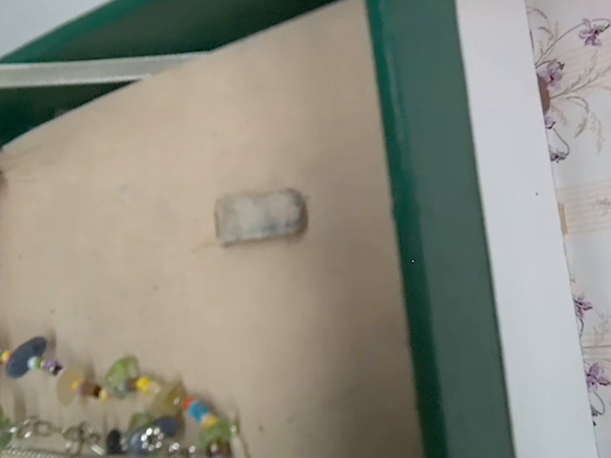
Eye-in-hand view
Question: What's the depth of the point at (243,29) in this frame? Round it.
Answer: Looks like 11 cm.

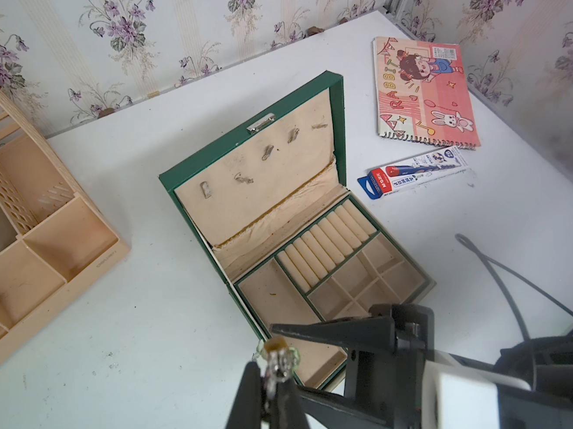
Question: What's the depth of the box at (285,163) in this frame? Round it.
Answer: Looks like 38 cm.

